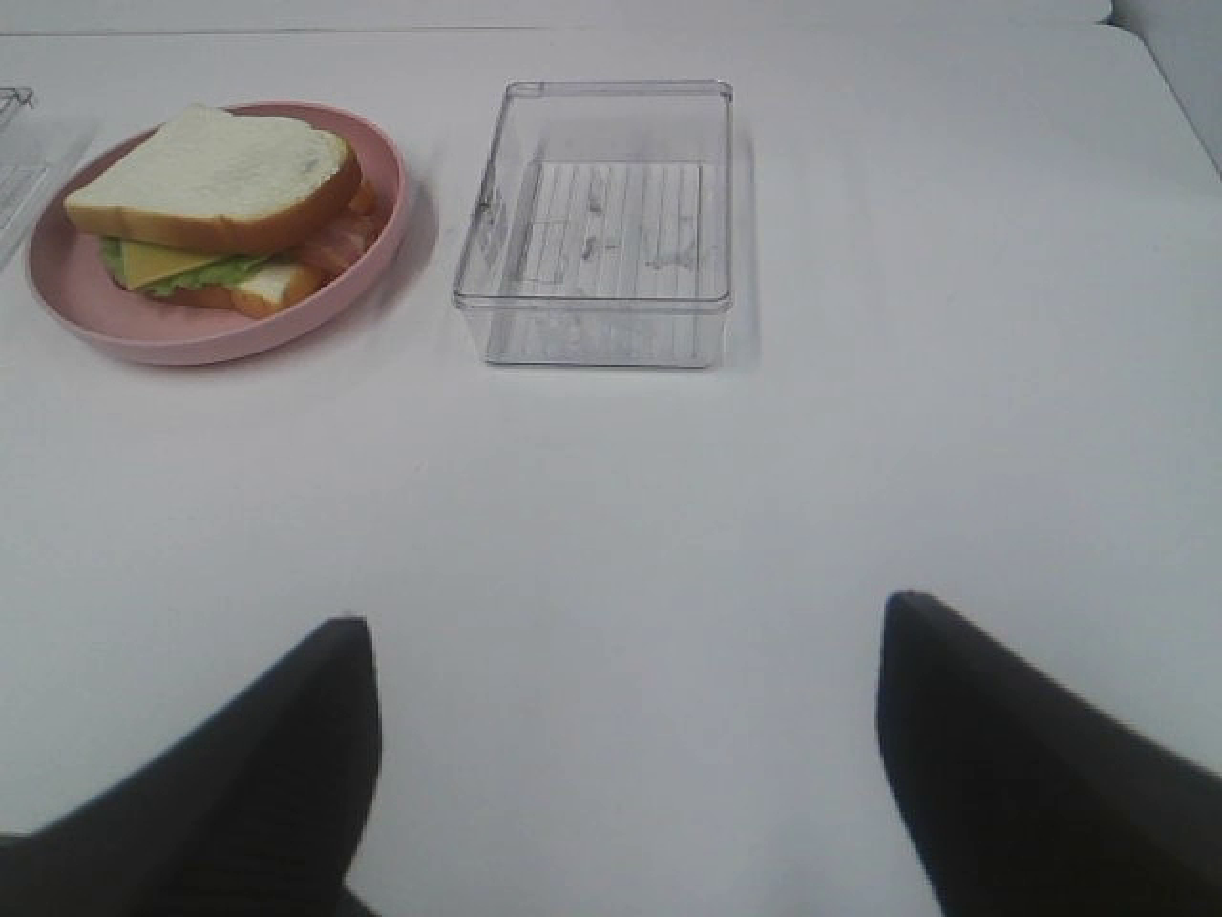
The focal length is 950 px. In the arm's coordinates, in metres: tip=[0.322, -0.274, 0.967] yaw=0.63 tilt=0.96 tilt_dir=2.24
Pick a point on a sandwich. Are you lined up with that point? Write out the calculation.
Sandwich: pixel (218, 199)
Going straight down, the gripper lands: below the image
Gap right in the image ~ -0.204 m
Gap up in the image ~ 0.327 m
Image right, in the arm's axes = (cos(yaw), sin(yaw)) = (cos(0.63), sin(0.63)) = (0.808, 0.589)
Image up, in the arm's axes = (-sin(yaw), cos(yaw)) = (-0.589, 0.808)
Move = gap right * image right + gap up * image up = -0.204 * (0.808, 0.589) + 0.327 * (-0.589, 0.808) = (-0.357, 0.144) m
Goal = tip + move = (0.322, -0.274) + (-0.357, 0.144) = (-0.035, -0.130) m
Distance to move = sqrt((-0.357)**2 + 0.144**2) = 0.385 m
Lined up (within 0.02 m)? 0.385 >= 0.02, so no
